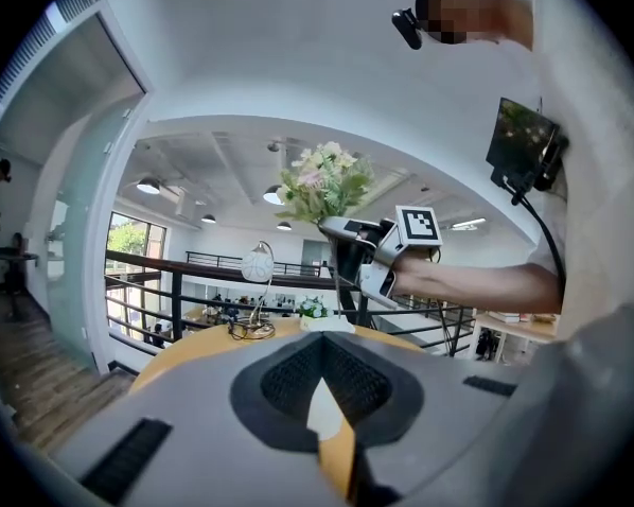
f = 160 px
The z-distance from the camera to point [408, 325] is 307.3 cm.
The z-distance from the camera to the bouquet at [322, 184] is 26.5 cm.
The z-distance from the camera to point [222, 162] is 337.3 cm.
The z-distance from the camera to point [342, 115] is 107.4 cm.
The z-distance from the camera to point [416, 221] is 21.1 cm.
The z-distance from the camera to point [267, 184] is 473.0 cm.
